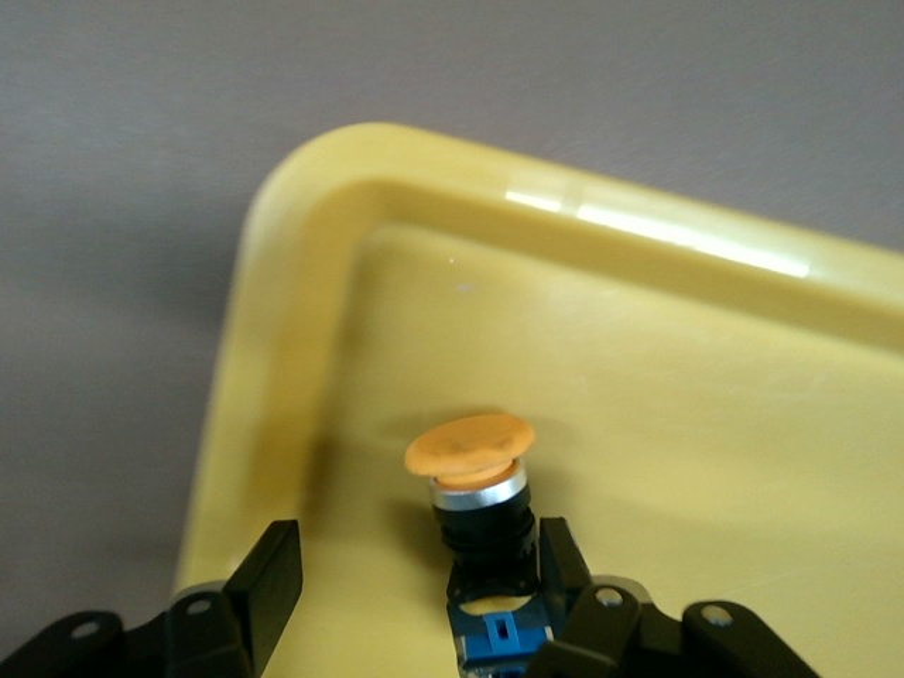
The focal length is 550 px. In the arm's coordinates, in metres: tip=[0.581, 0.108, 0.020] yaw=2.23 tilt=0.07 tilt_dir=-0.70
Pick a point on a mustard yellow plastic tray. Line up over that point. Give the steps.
Mustard yellow plastic tray: pixel (698, 356)
Going straight down, the gripper lands at: (426, 510)
Error right in the image ≈ 0.088 m
Error up in the image ≈ 0.052 m
Image right, in the arm's axes = (cos(yaw), sin(yaw)) = (cos(2.23), sin(2.23)) = (-0.612, 0.790)
Image up, in the arm's axes = (-sin(yaw), cos(yaw)) = (-0.790, -0.612)
Move = error right × image right + error up × image up = 0.088 × (-0.612, 0.790) + 0.052 × (-0.790, -0.612) = (-0.095, 0.038) m
Target = tip + move = (0.581, 0.108) + (-0.095, 0.038) = (0.486, 0.146) m
Length of the move = √((-0.095)² + 0.038²) = 0.102 m
Lined up before moving (within 0.02 m)? 0.102 ≥ 0.02, so no
